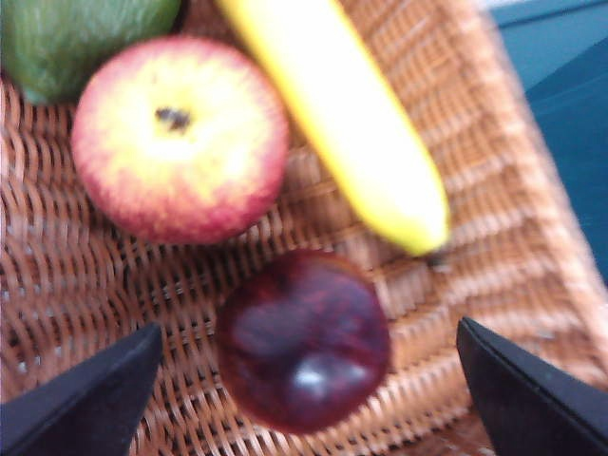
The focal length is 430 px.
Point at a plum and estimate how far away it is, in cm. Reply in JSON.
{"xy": [305, 338], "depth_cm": 12.7}
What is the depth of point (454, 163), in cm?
17.5
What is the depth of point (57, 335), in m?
0.143
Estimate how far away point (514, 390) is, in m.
0.093
